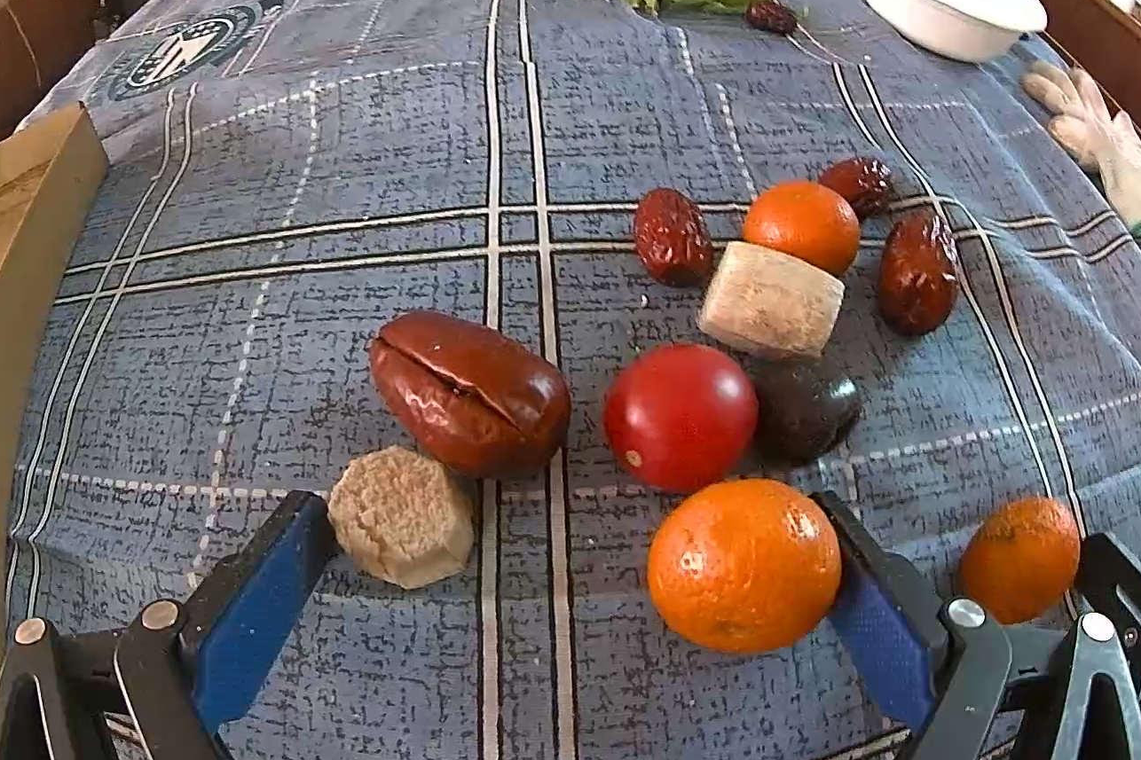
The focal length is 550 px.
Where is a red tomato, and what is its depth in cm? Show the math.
Location: (680, 416)
Edge pixels: (633, 475), (728, 356)
Size in pixels = sqrt((728 - 633)^2 + (475 - 356)^2) = 152 px
Physical size: about 3.0 cm
Distance = focal length * physical size / size in pixels = 550 * 3.0 / 152 = 10.9 cm
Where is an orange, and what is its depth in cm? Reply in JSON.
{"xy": [744, 567], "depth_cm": 7.4}
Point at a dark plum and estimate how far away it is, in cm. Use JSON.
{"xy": [806, 407], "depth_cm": 10.9}
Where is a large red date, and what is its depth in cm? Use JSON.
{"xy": [471, 394], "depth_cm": 10.1}
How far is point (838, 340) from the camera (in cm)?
13.6
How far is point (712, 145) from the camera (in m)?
0.178
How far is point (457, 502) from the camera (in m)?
0.102
